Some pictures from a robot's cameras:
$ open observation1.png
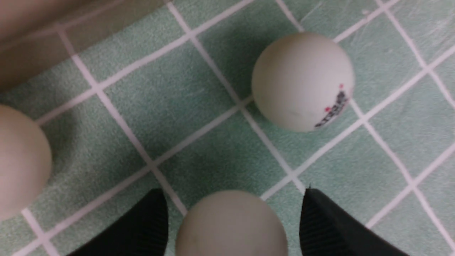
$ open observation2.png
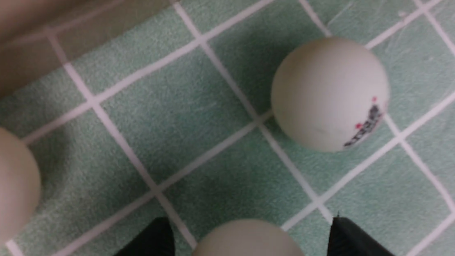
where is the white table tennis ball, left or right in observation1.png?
right

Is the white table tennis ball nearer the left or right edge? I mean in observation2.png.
right

